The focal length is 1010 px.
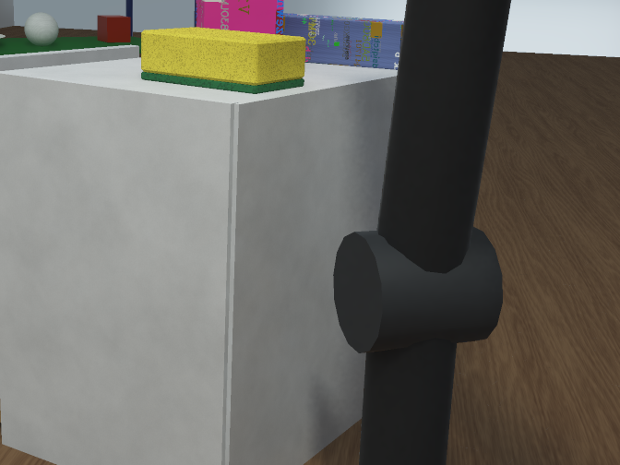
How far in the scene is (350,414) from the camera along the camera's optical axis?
0.910m

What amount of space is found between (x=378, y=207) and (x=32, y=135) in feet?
0.991

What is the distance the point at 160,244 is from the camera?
0.719 meters

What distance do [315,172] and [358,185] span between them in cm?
7.8

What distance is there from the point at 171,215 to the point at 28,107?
5.83 inches

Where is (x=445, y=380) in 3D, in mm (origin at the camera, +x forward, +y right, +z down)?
(678, 91, 99)

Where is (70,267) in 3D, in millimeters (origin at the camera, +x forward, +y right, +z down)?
(769, -183, 26)

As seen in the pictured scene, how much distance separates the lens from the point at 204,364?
723mm

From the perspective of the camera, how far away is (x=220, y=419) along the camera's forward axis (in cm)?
72.6

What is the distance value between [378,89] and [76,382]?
0.343 metres

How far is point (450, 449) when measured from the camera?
34.73 inches

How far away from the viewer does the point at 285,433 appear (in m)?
0.806

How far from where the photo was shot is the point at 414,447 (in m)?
0.682

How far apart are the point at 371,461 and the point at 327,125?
0.256m

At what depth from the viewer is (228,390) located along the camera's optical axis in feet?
2.369

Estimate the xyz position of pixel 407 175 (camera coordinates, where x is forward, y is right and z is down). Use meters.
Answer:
(0.628, 0.060, -0.035)

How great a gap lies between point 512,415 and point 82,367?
411mm

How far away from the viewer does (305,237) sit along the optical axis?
779 mm
